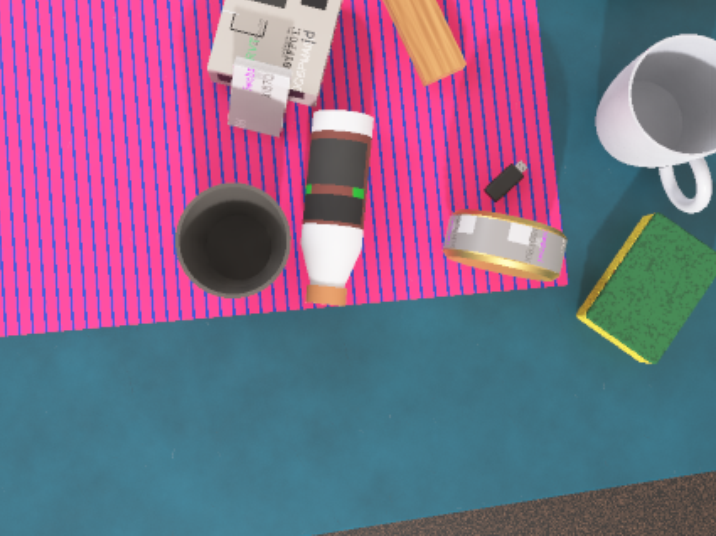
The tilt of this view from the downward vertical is 4 degrees.
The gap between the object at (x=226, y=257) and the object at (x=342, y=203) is 0.015 m.
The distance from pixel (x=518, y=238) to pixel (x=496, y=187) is 0.089 m.
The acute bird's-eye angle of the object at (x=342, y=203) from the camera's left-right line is 85 degrees.
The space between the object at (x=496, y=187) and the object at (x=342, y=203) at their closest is 0.092 m.
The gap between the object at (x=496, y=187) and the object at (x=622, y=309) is 0.092 m.
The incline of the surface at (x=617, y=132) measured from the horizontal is 87 degrees.
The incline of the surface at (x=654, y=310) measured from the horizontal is 0 degrees.
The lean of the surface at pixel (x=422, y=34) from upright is 90 degrees.
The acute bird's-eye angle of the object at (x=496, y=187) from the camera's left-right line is 43 degrees.
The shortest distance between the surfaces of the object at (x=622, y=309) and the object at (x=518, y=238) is 0.036 m.
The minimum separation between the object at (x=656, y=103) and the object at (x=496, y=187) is 0.060 m.
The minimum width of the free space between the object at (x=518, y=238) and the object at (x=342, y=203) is 0.059 m.
